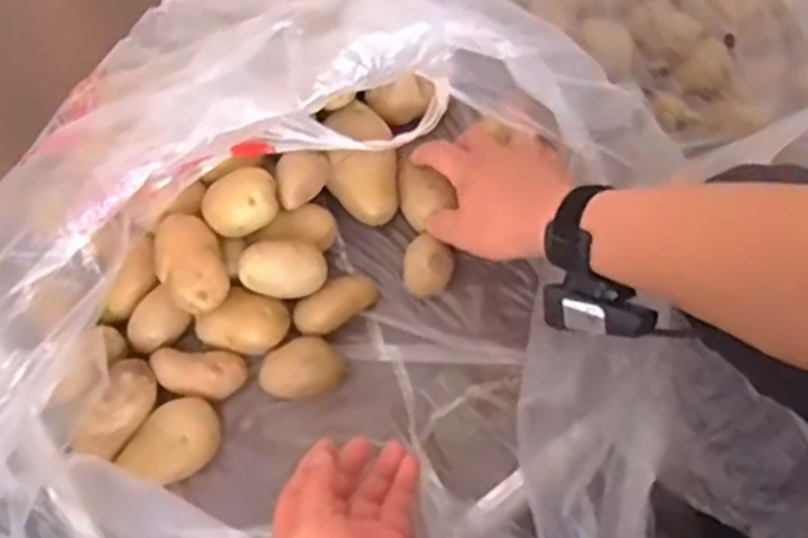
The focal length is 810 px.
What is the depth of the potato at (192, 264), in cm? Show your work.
Edges: (193, 215), (193, 315)
Real size ≈ 7.7 cm
Size in the image = 315 - 215 = 100 px
Depth = focal length × real size / size in the image = 810 × 7.7 / 100 = 62.4 cm
